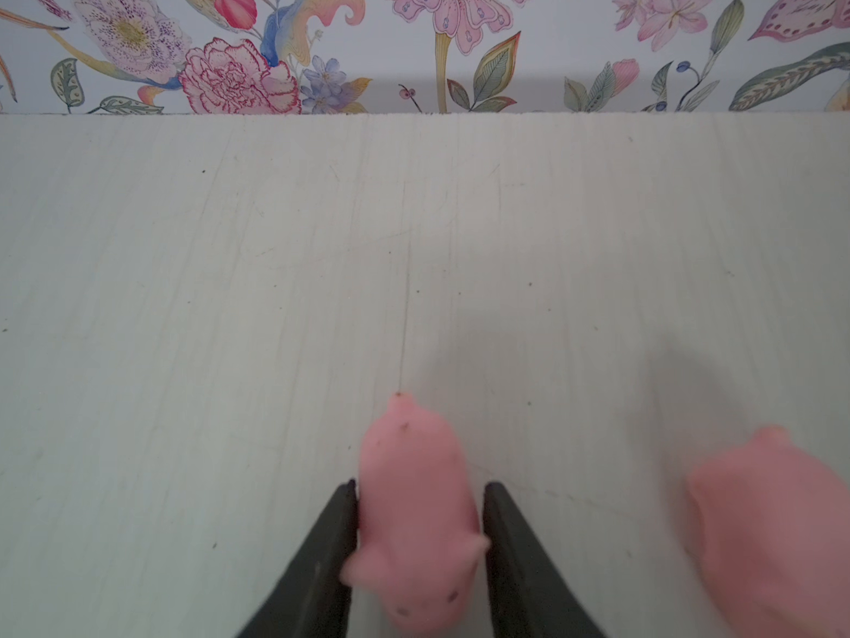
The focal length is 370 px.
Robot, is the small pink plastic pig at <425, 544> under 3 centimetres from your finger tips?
Yes.
